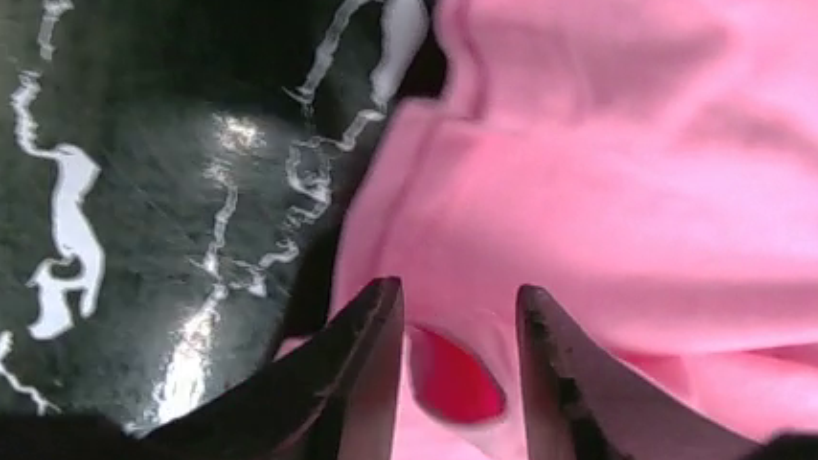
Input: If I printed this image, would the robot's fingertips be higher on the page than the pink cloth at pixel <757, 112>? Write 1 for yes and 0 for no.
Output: 0
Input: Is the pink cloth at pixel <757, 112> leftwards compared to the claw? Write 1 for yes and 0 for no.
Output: 0
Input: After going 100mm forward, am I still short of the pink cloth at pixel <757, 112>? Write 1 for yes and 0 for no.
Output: 0
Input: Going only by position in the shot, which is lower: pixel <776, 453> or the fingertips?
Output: pixel <776, 453>
